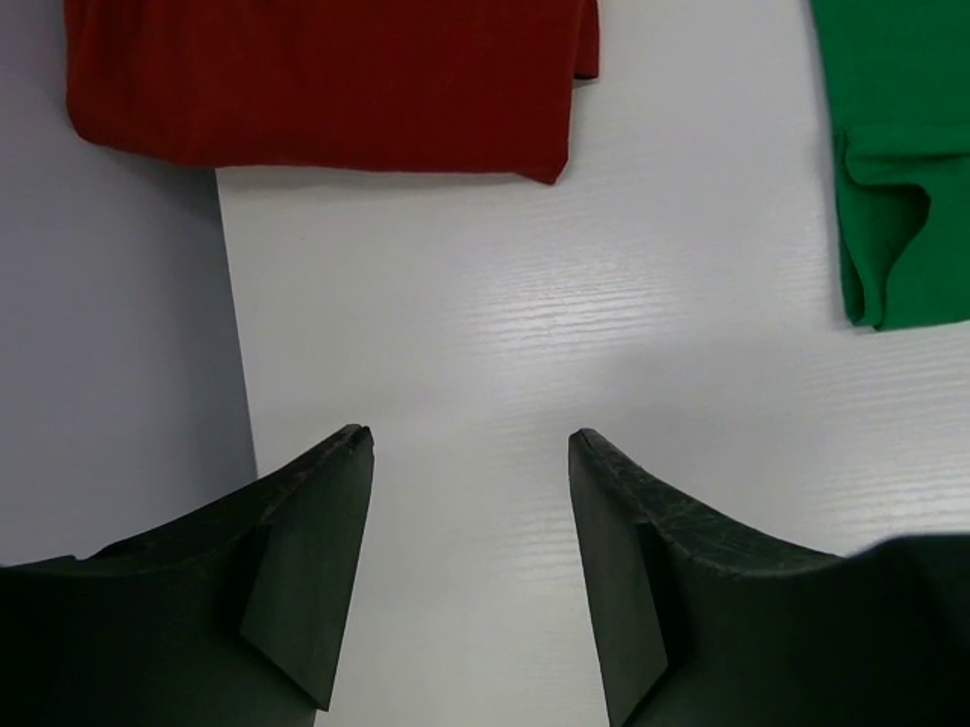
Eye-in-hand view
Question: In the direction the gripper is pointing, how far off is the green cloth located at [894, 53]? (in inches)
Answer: 7.5 inches.

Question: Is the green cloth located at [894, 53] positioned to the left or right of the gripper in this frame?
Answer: Right.

